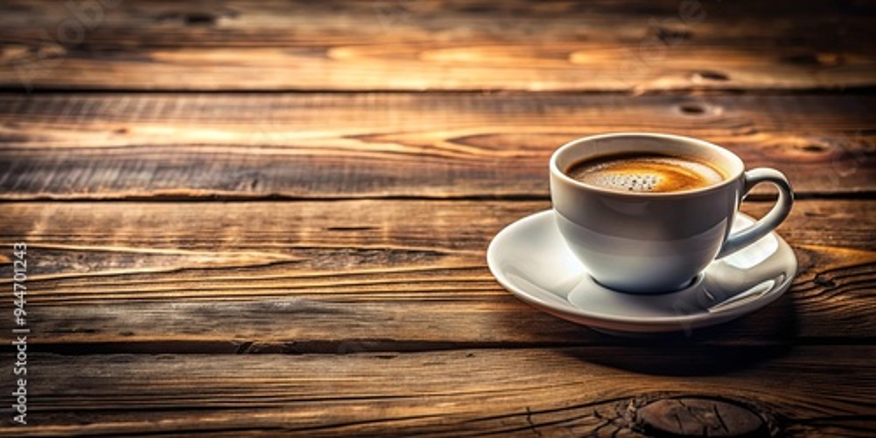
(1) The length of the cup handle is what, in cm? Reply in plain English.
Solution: About 5.0 centimeters, I think.
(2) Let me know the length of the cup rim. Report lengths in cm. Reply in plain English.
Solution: My estimate is 9.0 centimeters.
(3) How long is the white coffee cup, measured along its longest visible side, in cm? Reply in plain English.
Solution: Estimated 10.6 centimeters.
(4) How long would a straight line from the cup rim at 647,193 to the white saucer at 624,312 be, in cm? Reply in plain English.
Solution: Just about 5.6 centimeters.
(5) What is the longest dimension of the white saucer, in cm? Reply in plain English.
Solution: About 13.6 centimeters.
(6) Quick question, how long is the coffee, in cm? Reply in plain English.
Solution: Roughly 7.6 centimeters.
